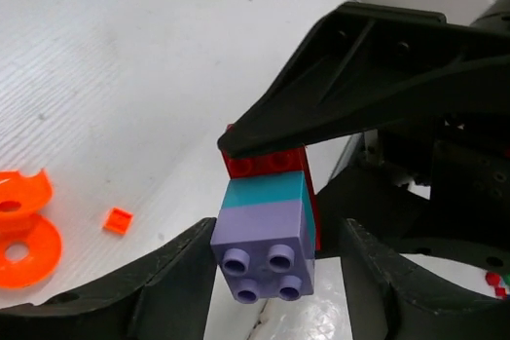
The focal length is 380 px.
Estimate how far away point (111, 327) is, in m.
0.07
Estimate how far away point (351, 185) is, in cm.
21.4
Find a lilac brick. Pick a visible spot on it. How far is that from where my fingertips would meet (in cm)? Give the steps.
Where the fingertips would meet: pixel (276, 226), depth ≈ 14.9 cm
Lilac brick: pixel (262, 245), depth ≈ 12.7 cm
Forward = object depth − fingertip depth = 12.7 − 14.9 = -2.2 cm
Right of the fingertips ≈ -0.4 cm
Down from the fingertips ≈ 0.4 cm
Distance = √(forward² + right² + down²) = √((-2.2)² + (-0.4)² + 0.4²) = 2.3 cm
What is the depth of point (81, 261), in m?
0.27
